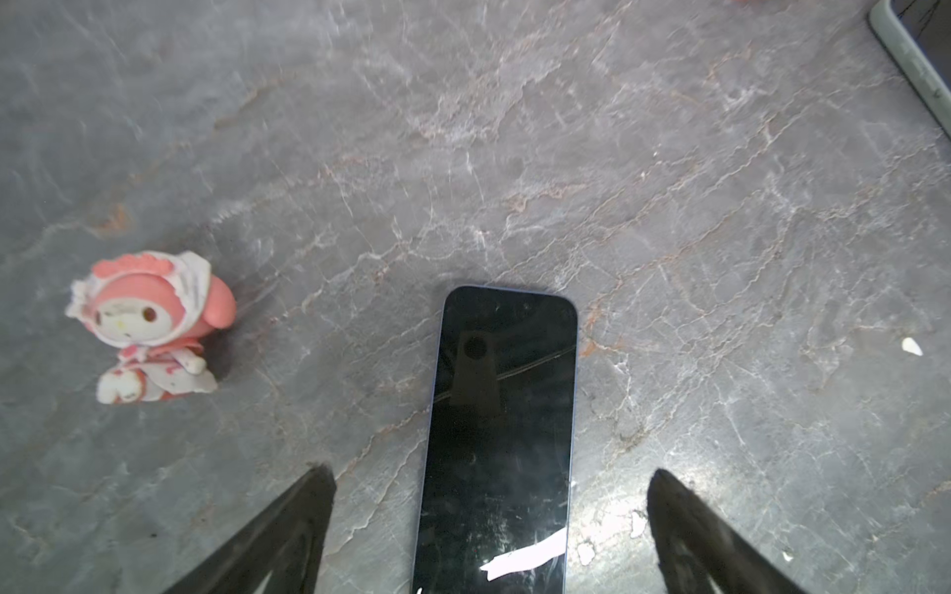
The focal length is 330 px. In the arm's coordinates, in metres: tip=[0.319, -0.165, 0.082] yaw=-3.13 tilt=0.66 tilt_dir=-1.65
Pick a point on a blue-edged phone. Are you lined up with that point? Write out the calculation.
Blue-edged phone: at (501, 412)
Where the gripper would land if lowered straight down: (473, 432)
Error right in the image ≈ 0.014 m
Error up in the image ≈ 0.010 m
Image right, in the arm's axes = (cos(yaw), sin(yaw)) = (cos(-3.13), sin(-3.13)) = (-1.000, -0.012)
Image up, in the arm's axes = (-sin(yaw), cos(yaw)) = (0.012, -1.000)
Move = error right × image right + error up × image up = 0.014 × (-1.000, -0.012) + 0.010 × (0.012, -1.000) = (-0.014, -0.010) m
Goal = tip + move = (0.319, -0.165) + (-0.014, -0.010) = (0.305, -0.175) m
Distance to move = √((-0.014)² + (-0.010)²) = 0.017 m
Lined up (within 0.02 m)? 0.017 < 0.02, so yes
